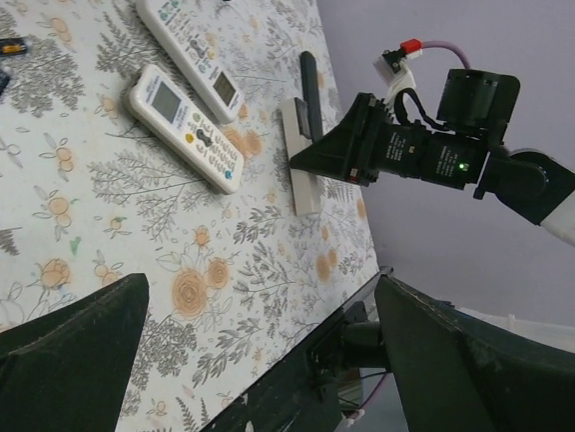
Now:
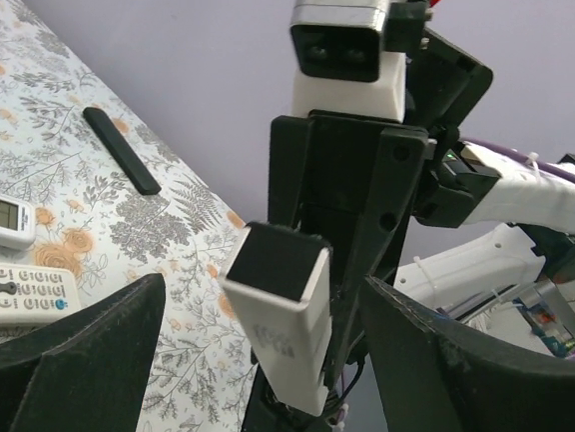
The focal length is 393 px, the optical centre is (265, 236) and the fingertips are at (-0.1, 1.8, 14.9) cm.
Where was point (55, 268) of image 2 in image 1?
[236, 149]
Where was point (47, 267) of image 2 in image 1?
[232, 145]
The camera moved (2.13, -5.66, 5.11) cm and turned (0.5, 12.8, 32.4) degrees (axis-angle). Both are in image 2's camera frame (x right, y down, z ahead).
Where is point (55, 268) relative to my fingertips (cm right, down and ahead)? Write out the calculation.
Same point in image 1: (236, 149)
Lens distortion: small
Corrected for the turn = (236, 149) rotated by (-0.5, -12.8, -32.4) degrees = (105, 203)
Disparity in y = 203 − 268 = -65 px
Pixels from centre = 203 − 236 = -33 px
Depth = (focal length × move down − pixels from centre × move ahead) ÷ disparity = (393 × (-5.66) − (-33) × 5.11) ÷ (-65) = (-2224.38 − (-168.63)) ÷ (-65) = -2055.75 ÷ (-65) = 31.6 cm
Right of the camera ≈ -17.1 cm
Down from the camera ≈ 2.6 cm
Offset = (right, down, depth) − fingertips = (-17.1, 2.6, 31.6) − (-0.1, 1.8, 14.9) = (-17.0, 0.8, 16.7) cm
Is that point where the fingertips would close? no
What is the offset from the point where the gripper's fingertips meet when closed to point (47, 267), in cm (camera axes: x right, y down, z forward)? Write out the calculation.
Same point in image 1: (232, 145)
Lens distortion: small
Corrected for the turn = (232, 145) rotated by (-0.5, -12.8, -32.4) degrees = (99, 202)
Disparity in y = 202 − 267 = -65 px
Pixels from centre = 202 − 236 = -34 px
Depth = (focal length × move down − pixels from centre × move ahead) ÷ disparity = (393 × (-5.66) − (-34) × 5.11) ÷ (-65) = (-2224.38 − (-173.74)) ÷ (-65) = -2050.64 ÷ (-65) = 31.5 cm
Right of the camera ≈ -17.7 cm
Down from the camera ≈ 2.5 cm
Offset = (right, down, depth) − fingertips = (-17.7, 2.5, 31.5) − (-0.1, 1.8, 14.9) = (-17.6, 0.7, 16.6) cm
Is that point where the fingertips would close? no
